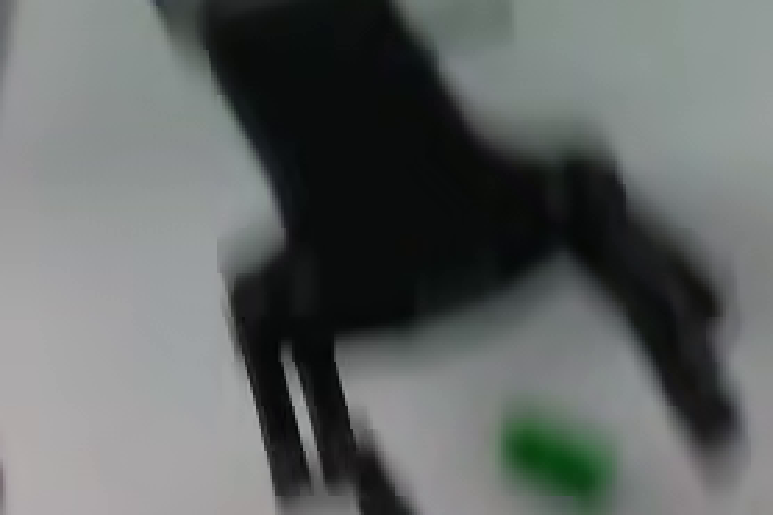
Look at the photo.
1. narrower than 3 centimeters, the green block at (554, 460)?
yes
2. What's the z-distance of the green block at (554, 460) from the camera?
Roughly 45.3 centimeters.
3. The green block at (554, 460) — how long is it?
Best guess, 3.2 centimeters.
